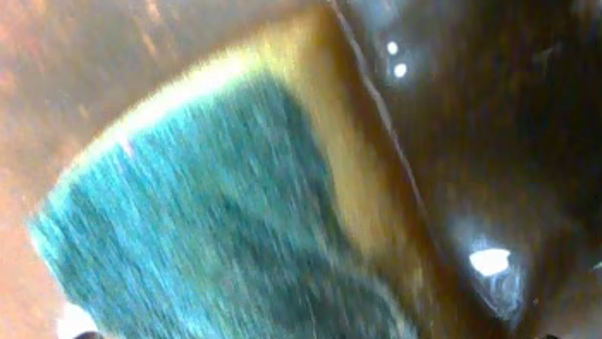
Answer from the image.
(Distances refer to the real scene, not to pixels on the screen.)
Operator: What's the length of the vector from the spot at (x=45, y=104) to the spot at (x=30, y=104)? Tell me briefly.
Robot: I get 0.3 cm.
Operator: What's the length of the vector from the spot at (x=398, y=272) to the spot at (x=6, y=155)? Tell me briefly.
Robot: I get 8.2 cm.
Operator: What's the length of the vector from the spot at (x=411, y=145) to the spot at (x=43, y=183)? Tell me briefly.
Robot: I get 7.5 cm.
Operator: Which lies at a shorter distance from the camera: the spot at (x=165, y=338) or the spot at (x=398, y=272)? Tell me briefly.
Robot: That's the spot at (x=398, y=272).
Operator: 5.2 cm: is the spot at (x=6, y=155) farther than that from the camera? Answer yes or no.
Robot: yes
